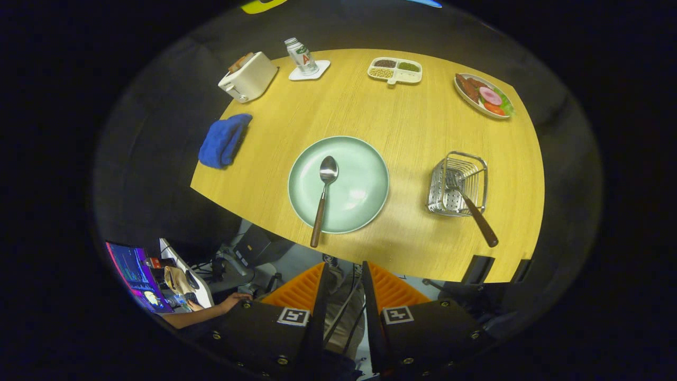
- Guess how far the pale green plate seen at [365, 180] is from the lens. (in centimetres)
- Approximately 34.1 cm.
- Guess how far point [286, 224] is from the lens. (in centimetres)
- Approximately 37.7 cm.
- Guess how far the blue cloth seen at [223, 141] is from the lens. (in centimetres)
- Approximately 38.9 cm.
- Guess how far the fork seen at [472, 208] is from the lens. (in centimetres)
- Approximately 19.0 cm.
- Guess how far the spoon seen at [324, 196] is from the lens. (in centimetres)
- Approximately 33.7 cm.
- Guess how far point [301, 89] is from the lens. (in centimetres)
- Approximately 44.7 cm.
